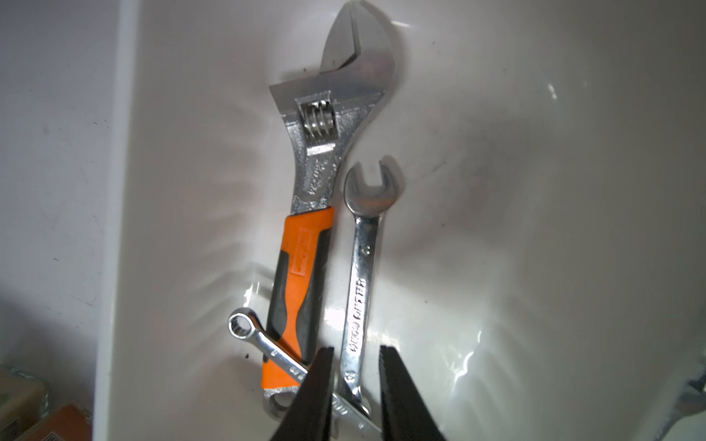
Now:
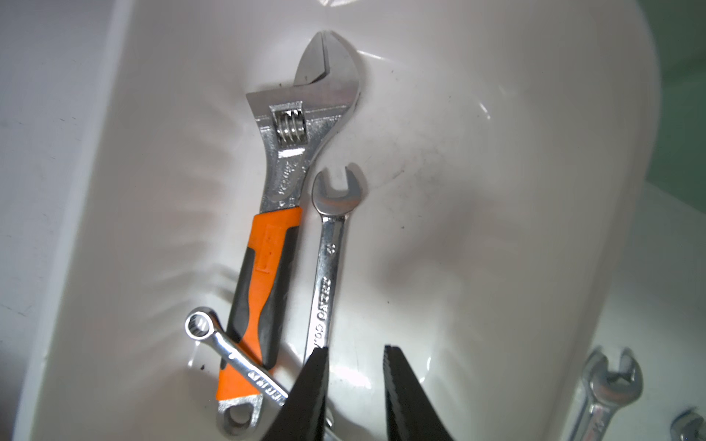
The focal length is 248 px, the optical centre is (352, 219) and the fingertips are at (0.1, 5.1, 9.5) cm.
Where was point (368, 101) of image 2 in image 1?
[405, 81]
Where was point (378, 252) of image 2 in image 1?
[415, 251]
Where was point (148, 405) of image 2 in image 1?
[203, 393]
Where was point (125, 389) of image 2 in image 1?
[183, 380]
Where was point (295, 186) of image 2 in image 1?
[325, 186]
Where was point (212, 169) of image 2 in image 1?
[240, 170]
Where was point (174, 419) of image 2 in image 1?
[227, 403]
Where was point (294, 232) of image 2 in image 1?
[327, 234]
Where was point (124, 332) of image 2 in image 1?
[175, 337]
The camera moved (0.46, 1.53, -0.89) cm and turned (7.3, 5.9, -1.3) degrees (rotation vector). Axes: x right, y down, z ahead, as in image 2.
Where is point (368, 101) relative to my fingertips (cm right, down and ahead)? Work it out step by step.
Same point in image 1: (405, 81)
Lens distortion: small
Corrected for the turn = (405, 81) rotated by (-7.3, -5.9, 1.3) degrees = (379, 123)
Parallax in y = 123 − 101 = 22 px
Pixels from centre = 123 − 219 = -96 px
Depth = (focal length × move down − pixels from centre × move ahead) / parallax = (248 × 1.53 − (-96) × (-0.89)) / 22 = (379.44 − 85.44) / 22 = 294 / 22 = 13.4 cm
Right of the camera ≈ 0.9 cm
Down from the camera ≈ -6.0 cm
Offset = (right, down, depth) − fingertips = (0.9, -6.0, 13.4) − (0.1, 5.1, 9.5) = (0.8, -11.1, 3.9) cm
If I closed now, would that point be between the fingertips? no
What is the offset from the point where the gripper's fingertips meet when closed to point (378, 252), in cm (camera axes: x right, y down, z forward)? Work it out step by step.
Same point in image 1: (415, 251)
Lens distortion: small
Corrected for the turn = (415, 251) rotated by (-7.3, -5.9, 1.3) degrees = (389, 284)
Parallax in y = 284 − 252 = 32 px
Pixels from centre = 284 − 219 = 65 px
Depth = (focal length × move down − pixels from centre × move ahead) / parallax = (248 × 1.53 − 65 × (-0.89)) / 32 = (379.44 − (-57.85)) / 32 = 437.29 / 32 = 13.7 cm
Right of the camera = (x − centre x) × depth / focal length = (378 − 352) × 13.7 / 248 = 1.4 cm
Down from the camera = (y − centre y) × depth / focal length = (252 − 219) × 13.7 / 248 = 1.8 cm
Offset = (right, down, depth) − fingertips = (1.4, 1.8, 13.7) − (0.1, 5.1, 9.5) = (1.3, -3.3, 4.2) cm
If I closed now, would that point be between the fingertips? no
